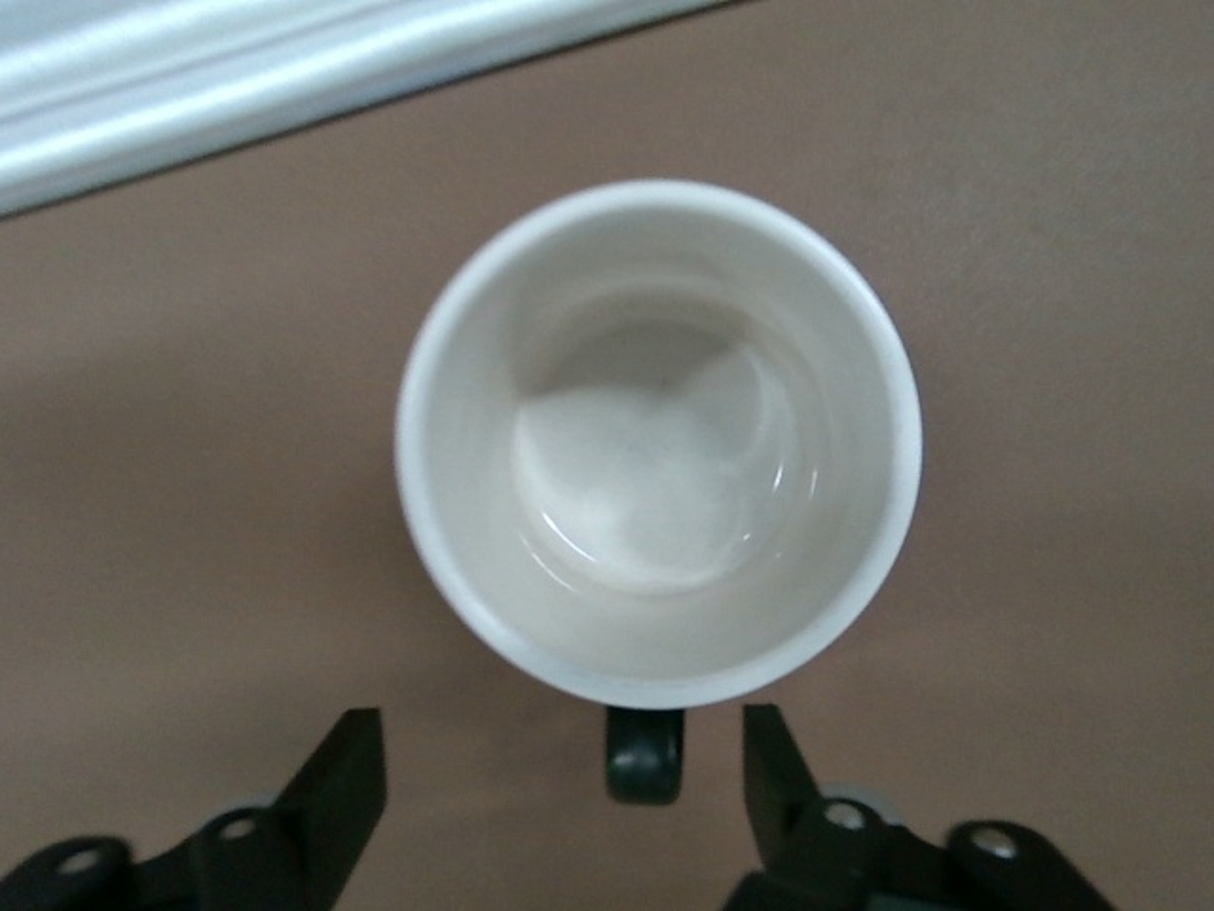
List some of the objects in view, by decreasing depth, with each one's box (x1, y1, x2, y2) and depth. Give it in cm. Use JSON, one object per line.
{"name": "white metal rail", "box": [0, 0, 728, 214], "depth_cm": 21.8}
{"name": "white mug", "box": [395, 180, 922, 710], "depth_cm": 20.4}

